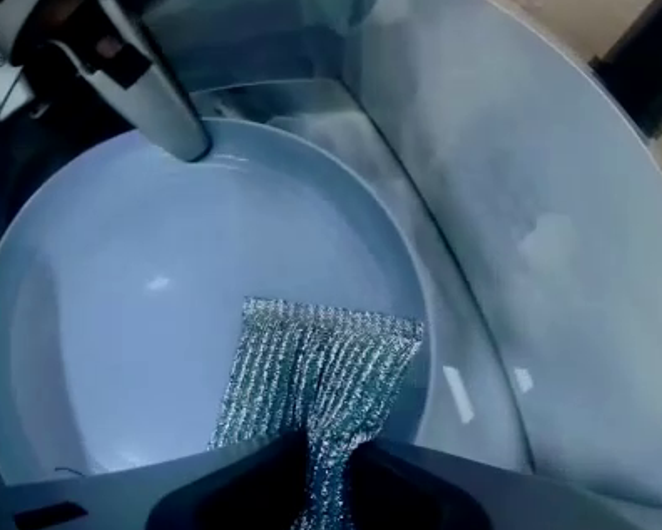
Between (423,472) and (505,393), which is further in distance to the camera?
(505,393)

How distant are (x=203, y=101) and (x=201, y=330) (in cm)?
20.7

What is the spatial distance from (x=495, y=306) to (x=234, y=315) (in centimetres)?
15.8

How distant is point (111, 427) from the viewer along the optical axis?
93 millimetres

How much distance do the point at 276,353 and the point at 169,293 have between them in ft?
0.235

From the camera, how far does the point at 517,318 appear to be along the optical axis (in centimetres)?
12.8

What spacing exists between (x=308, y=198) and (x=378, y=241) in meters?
0.050

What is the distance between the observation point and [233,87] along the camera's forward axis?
0.217m

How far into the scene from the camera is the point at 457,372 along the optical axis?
0.141 metres

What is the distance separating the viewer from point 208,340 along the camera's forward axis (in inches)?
4.79

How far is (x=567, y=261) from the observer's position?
0.308 ft

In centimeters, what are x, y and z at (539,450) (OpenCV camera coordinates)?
(14.6, 12.2, 11.4)

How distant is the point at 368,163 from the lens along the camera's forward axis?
0.200 metres

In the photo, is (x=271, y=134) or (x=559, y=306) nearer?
(x=559, y=306)

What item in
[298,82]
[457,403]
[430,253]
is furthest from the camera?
[298,82]

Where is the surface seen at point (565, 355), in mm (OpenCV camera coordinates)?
(125, 43, 98)

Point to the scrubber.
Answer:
[315, 375]

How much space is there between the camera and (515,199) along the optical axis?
11.5 cm
